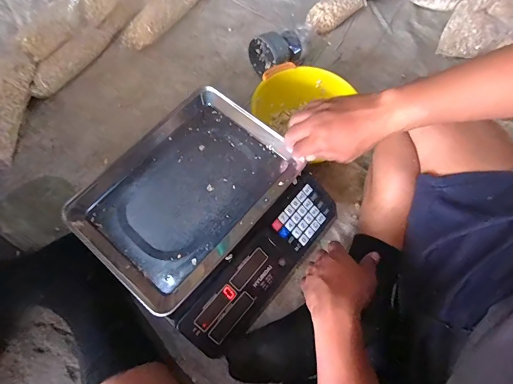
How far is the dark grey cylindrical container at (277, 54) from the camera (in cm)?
74.7
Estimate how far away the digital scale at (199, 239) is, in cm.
54.8
